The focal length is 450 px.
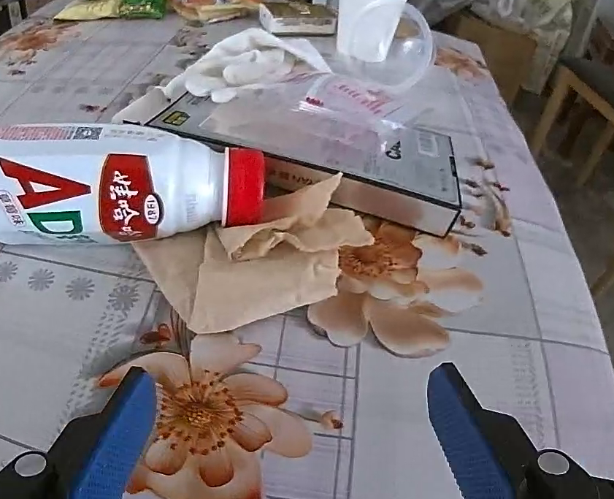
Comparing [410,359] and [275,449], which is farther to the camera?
[410,359]

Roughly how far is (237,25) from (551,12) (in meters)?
1.503

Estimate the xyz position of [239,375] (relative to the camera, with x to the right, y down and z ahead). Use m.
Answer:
(-0.029, 0.054, 0.187)

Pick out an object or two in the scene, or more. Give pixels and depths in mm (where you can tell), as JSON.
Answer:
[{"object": "bottle", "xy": [77, 196], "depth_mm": 188}, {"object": "white cloth", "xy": [245, 65], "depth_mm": 298}, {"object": "paper cup", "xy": [369, 14], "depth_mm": 384}, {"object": "clear plastic bag", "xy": [340, 109]}, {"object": "flat box", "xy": [355, 167], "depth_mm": 247}, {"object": "brown paper", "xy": [274, 262], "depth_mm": 203}]

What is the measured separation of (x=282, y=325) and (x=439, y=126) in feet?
0.761

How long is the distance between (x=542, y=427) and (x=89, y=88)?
15.95 inches

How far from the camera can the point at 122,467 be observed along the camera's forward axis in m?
0.083

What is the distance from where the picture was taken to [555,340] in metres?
0.218

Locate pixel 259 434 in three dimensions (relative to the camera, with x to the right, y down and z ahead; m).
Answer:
(-0.019, 0.074, 0.169)

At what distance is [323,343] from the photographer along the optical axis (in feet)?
0.666

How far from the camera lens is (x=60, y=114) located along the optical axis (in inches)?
12.12

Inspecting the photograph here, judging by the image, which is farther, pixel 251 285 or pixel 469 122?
pixel 469 122

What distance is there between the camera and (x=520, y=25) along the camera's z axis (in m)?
1.276

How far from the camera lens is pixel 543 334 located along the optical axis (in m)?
0.220

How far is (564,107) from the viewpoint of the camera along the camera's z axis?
4.509ft

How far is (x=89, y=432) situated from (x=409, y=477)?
0.435 ft

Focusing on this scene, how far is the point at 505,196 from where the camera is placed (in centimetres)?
29.9

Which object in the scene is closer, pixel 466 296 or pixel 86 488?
pixel 86 488
